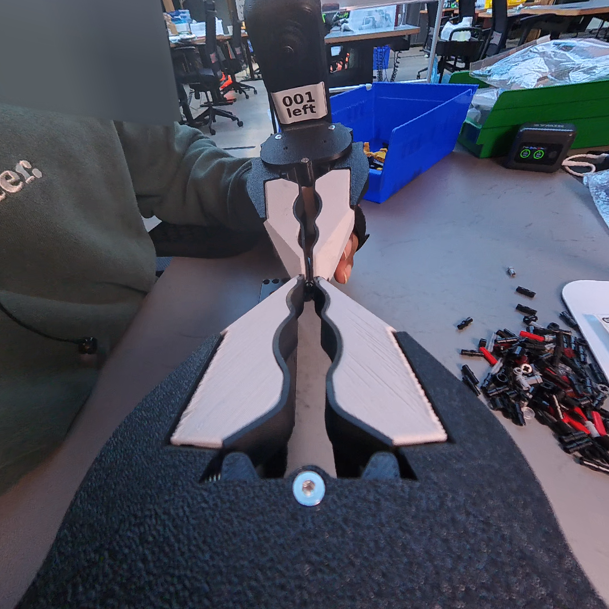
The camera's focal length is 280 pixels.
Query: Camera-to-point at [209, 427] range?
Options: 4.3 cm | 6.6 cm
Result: 6.6 cm
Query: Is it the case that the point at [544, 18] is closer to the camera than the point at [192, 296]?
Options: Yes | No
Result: No
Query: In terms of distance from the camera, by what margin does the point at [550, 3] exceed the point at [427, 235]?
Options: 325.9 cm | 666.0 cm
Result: 325.9 cm
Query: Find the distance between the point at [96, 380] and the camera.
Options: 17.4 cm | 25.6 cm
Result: 25.6 cm
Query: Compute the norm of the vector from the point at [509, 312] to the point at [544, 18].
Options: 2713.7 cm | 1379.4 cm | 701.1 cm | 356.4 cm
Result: 356.4 cm
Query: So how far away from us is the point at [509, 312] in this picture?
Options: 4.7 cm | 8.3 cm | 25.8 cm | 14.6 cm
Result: 25.8 cm
